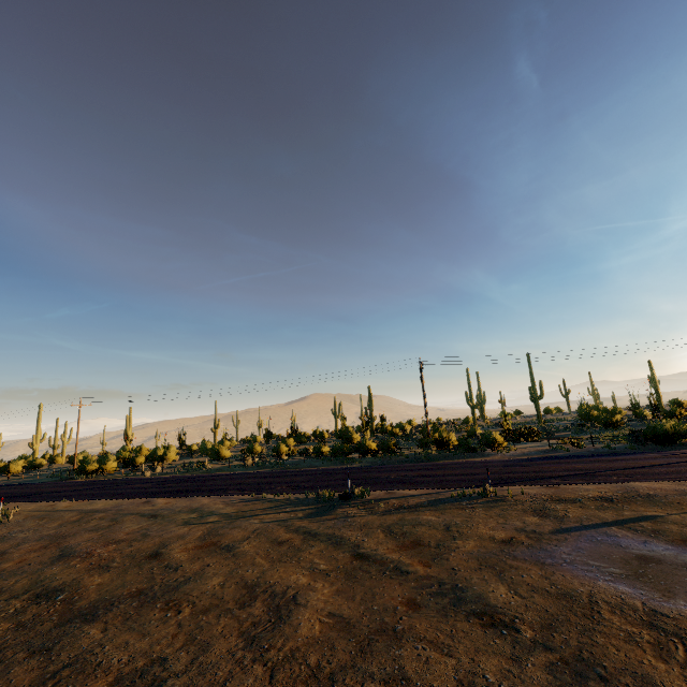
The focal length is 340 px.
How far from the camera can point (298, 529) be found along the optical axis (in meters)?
12.8

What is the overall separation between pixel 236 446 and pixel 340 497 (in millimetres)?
58427

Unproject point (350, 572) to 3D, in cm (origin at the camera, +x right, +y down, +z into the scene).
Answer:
(18, 606, 908)

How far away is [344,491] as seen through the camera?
17.9 m

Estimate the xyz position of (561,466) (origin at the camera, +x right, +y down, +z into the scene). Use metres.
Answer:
(12.29, 6.92, 19.33)

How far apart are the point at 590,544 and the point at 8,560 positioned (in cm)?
1941

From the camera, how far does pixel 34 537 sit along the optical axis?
15141mm

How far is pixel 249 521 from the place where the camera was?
47.2 ft

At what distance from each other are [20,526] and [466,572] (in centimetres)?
2136

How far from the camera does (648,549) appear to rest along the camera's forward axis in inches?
348

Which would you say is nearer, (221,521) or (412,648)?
(412,648)

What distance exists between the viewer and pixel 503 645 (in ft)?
19.2

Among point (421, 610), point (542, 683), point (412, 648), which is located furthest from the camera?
point (421, 610)

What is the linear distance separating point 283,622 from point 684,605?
772 cm

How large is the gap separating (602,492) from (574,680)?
1130 centimetres

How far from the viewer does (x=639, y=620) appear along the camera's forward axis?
6172 millimetres

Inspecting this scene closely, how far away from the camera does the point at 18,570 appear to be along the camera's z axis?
1147 cm

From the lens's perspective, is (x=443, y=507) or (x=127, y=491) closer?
(x=443, y=507)

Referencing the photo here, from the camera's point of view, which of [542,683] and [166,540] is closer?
[542,683]

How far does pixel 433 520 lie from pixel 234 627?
25.1 feet

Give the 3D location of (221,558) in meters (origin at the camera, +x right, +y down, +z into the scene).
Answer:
(-3.85, 6.79, 10.84)

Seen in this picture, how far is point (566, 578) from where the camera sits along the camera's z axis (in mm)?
7805

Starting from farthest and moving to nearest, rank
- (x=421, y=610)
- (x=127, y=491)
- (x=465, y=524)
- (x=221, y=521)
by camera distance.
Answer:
(x=127, y=491)
(x=221, y=521)
(x=465, y=524)
(x=421, y=610)
